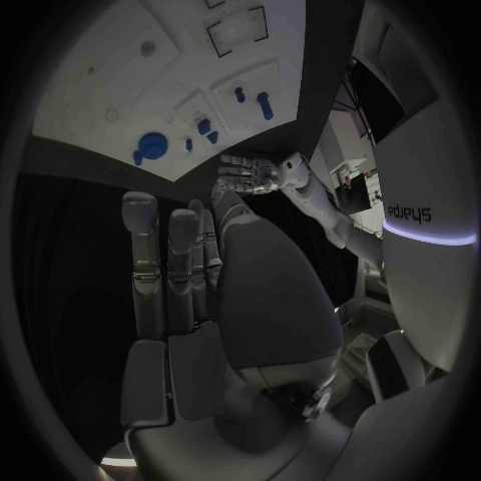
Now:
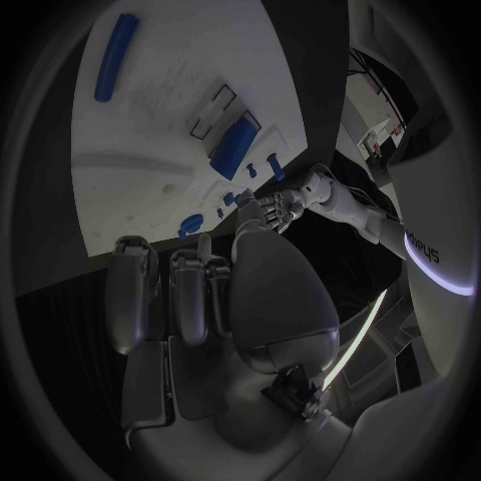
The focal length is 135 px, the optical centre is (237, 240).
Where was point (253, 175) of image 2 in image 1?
[240, 99]
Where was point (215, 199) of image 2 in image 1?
[189, 120]
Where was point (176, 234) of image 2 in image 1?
[132, 158]
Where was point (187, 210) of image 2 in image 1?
[152, 121]
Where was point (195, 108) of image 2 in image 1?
out of view
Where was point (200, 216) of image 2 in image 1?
[165, 141]
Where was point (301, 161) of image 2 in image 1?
[284, 135]
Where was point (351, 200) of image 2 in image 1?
[325, 197]
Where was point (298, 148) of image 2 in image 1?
[287, 112]
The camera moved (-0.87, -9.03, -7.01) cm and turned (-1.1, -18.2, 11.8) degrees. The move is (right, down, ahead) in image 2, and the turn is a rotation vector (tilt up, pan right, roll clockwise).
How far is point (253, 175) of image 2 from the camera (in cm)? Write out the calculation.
Same point in image 1: (240, 99)
Lens distortion: too large to triangulate
Depth by eye ≈ 23.0 cm
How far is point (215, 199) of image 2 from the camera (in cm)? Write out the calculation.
Same point in image 1: (189, 120)
Lens distortion: too large to triangulate
Depth by eye ≈ 29.9 cm
